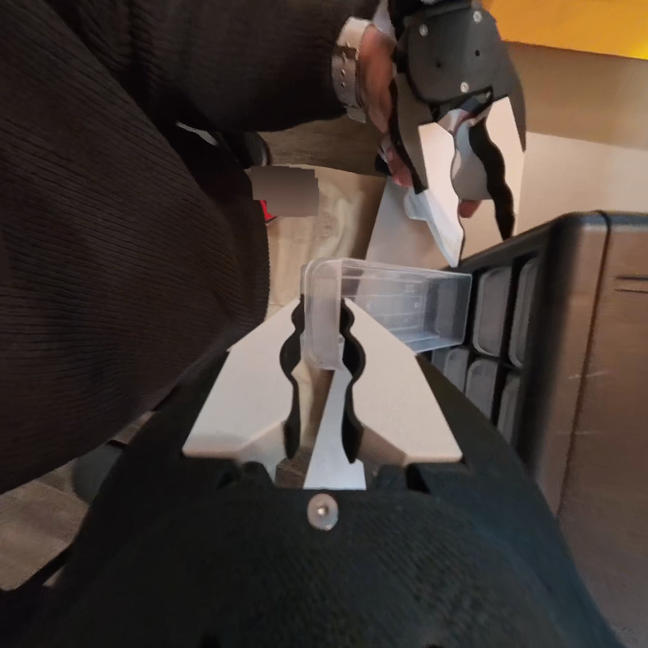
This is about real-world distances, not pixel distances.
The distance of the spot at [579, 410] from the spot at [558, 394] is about 0.01 m.
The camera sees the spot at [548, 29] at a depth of 0.26 m.
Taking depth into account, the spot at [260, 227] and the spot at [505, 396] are 0.34 m apart.
